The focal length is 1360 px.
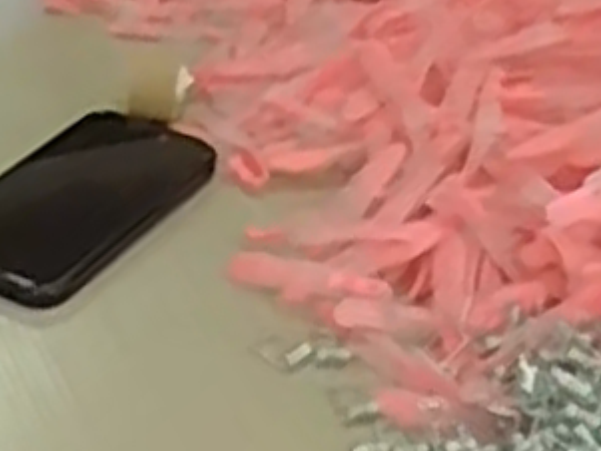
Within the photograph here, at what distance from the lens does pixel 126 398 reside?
52.2cm

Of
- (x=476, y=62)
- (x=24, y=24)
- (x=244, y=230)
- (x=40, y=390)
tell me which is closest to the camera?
(x=40, y=390)

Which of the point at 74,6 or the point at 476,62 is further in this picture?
the point at 74,6

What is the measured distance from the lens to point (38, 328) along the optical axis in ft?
1.816

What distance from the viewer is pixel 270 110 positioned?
701mm

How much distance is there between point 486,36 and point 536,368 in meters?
0.240

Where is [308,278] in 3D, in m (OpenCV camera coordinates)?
(0.003, 0.023, 0.583)

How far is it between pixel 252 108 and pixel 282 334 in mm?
179

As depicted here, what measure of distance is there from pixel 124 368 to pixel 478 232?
0.169 meters

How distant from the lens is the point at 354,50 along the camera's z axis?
2.386ft

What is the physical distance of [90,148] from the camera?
0.654 meters

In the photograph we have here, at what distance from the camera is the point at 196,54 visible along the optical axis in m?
0.798

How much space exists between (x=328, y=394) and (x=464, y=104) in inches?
7.37

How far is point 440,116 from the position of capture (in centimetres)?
65.8

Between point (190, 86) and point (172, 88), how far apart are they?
0.024 metres

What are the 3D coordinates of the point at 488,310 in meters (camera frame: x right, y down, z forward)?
(0.075, 0.034, 0.556)

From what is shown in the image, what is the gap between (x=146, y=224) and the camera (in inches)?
24.62

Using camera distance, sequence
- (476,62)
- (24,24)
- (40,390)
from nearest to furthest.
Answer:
(40,390), (476,62), (24,24)

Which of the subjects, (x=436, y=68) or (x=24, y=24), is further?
(x=24, y=24)

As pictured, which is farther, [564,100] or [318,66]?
[318,66]

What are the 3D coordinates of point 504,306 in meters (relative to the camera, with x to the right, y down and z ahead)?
(0.081, 0.032, 0.556)

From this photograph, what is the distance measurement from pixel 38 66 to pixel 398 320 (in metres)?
0.302

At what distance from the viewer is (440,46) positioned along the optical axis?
0.703 meters
